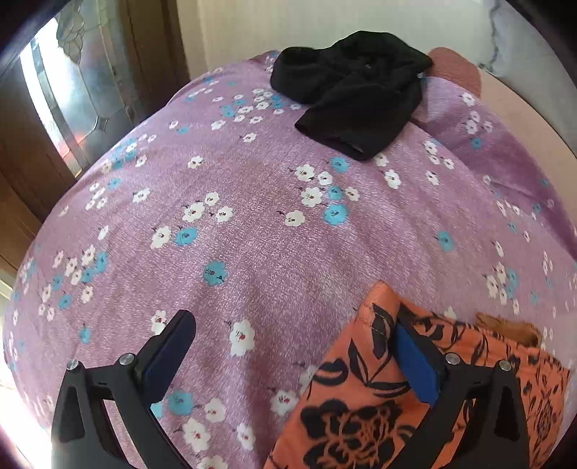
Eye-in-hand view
- How far away does point (184, 151) sit from the point where this was shot (centimeters)?
- 26.9 cm
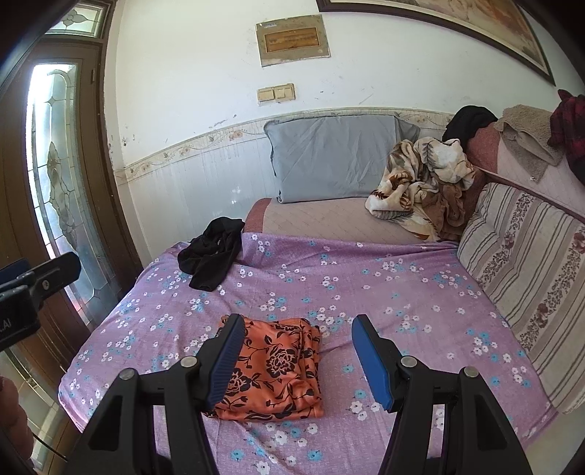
- How far away does point (388, 364) sit from the point where this was shot (centimeters)?
- 7.8 cm
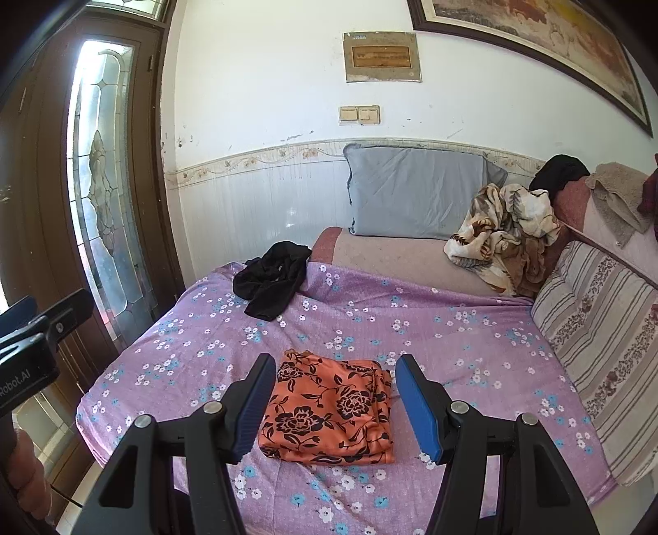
- How far away does point (369, 450) sit from the point where this was shot (centimeters)?
- 34.4 cm
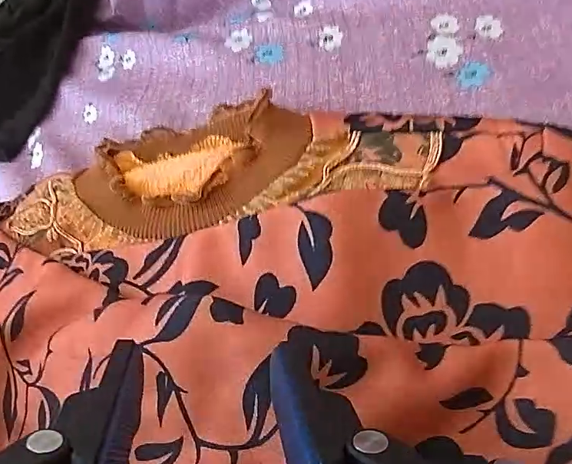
- How far away does point (140, 261) sit from the point where this was shot (centimeters)?
- 24.3 cm
